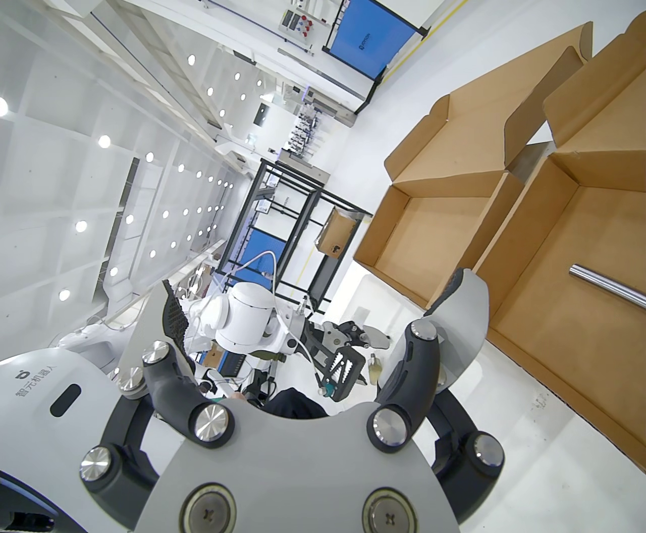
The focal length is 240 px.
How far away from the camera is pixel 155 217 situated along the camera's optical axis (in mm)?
4845

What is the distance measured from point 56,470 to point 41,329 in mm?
4669

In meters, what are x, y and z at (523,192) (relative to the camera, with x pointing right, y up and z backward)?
(0.249, 0.075, -0.260)

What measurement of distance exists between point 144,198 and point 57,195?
1.455 meters

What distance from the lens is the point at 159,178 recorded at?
459.6cm

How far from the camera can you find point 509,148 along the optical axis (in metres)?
0.287

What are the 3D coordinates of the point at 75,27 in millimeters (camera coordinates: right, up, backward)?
(-2627, 2620, -2418)

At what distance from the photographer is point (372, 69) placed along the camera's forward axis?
367.2 centimetres

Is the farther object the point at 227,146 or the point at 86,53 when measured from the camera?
the point at 227,146

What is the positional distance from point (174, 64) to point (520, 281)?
17.720ft

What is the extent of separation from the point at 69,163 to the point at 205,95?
2.542 meters

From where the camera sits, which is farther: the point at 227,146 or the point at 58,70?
the point at 227,146

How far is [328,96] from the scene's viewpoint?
421.6 centimetres

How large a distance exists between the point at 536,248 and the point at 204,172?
649.8cm

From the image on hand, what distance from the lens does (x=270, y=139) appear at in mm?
5432

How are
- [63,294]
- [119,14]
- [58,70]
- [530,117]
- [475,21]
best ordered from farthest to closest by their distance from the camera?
[63,294] → [119,14] → [58,70] → [475,21] → [530,117]

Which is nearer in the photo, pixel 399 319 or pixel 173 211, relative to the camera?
pixel 399 319

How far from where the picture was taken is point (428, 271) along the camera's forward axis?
1.472 ft

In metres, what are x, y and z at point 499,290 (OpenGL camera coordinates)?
(0.243, -0.043, -0.292)

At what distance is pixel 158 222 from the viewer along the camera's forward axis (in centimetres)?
496.7

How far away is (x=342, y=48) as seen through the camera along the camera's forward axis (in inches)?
139.26

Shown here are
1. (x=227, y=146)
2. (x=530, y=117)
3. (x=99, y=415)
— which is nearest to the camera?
(x=530, y=117)

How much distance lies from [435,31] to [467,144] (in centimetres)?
340.8
